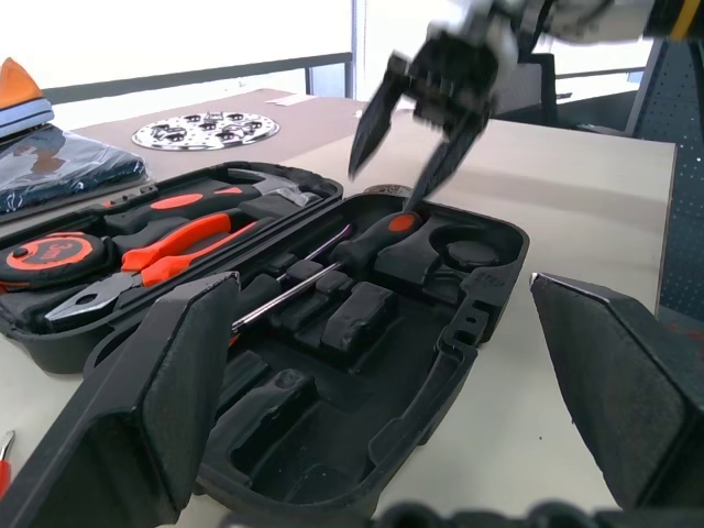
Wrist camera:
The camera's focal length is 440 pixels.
**Checking: how far is point (284,374) from my camera right now, in inches? Roughly is fine. Write numbers in words.**
seven inches

**how much farther is point (92,92) compared to point (502,411)
Measure in inches. Roughly is fine. Write numbers in words.**
twenty-four inches

**Looking at this photo, is point (178,354) farther from the camera than point (255,292)?**
no

**Is distance camera to point (161,161) smaller than 30 inches?**
yes

**What's the depth to point (230,144), in inches? Roughly is fine. Write numbers in words.**
twenty-two inches

